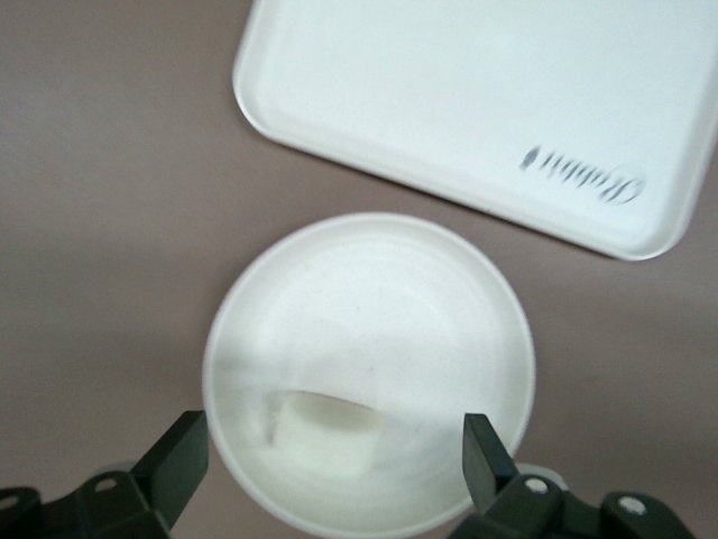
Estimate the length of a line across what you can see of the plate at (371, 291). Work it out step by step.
Real size ≈ 20.6 cm
Edge pixels: (202, 376), (534, 376)
Size in pixels = 534 − 202 = 332 px
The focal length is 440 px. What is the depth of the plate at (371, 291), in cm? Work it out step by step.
Distance = focal length × real size ÷ size in pixels = 440 × 20.6 ÷ 332 = 27.3 cm
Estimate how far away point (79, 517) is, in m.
0.096
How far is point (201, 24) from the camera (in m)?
0.266
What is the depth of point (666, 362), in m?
0.303
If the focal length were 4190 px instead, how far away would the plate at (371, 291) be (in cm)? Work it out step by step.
Distance = focal length × real size ÷ size in pixels = 4190 × 20.6 ÷ 332 = 260.0 cm
